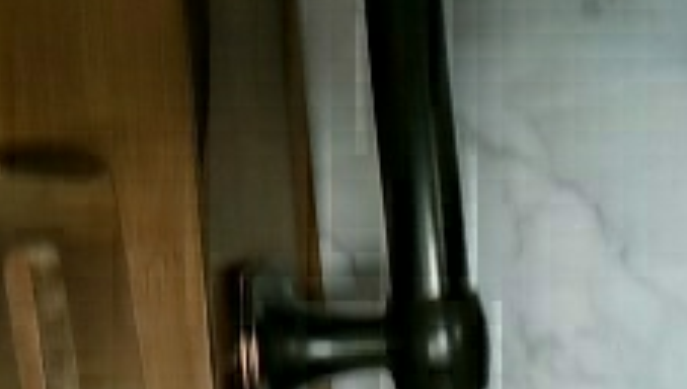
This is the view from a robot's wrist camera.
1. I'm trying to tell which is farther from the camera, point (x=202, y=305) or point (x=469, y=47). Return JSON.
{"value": "point (x=469, y=47)"}
